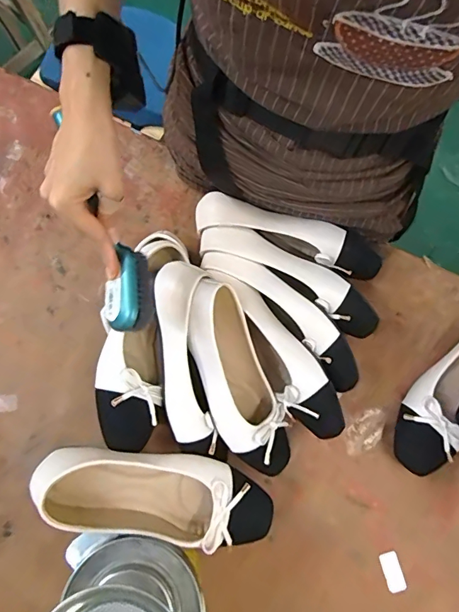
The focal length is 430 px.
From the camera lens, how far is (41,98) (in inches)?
25.59

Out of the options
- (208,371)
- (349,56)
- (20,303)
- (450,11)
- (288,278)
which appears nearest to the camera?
(450,11)

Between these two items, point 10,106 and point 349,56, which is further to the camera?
point 10,106

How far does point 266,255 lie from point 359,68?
298 millimetres

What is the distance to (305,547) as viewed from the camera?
55.7 cm

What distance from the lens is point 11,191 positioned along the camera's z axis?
632 millimetres

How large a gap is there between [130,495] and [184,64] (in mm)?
463

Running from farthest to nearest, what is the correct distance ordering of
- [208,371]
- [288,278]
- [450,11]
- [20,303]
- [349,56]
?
[20,303]
[288,278]
[208,371]
[349,56]
[450,11]

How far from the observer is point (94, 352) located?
0.586 m

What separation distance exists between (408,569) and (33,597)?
45.2 cm

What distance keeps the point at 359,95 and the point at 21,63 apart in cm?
129.0

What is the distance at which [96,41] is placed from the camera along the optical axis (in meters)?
0.329

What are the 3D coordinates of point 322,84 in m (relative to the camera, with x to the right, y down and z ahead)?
(0.067, -0.160, 0.300)

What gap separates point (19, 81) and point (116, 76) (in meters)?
0.406

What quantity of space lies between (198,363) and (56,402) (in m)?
0.218

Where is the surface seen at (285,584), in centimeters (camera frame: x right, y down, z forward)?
(6.7, 33.4, 54.3)

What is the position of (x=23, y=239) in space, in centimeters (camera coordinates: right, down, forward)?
(-30.2, -9.9, 62.0)

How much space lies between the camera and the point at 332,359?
1.729 feet

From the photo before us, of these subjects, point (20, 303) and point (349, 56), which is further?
point (20, 303)

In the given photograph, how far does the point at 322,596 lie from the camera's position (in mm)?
541

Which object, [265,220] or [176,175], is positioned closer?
[265,220]

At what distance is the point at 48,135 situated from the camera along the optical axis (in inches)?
25.67

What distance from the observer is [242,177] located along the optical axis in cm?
47.6
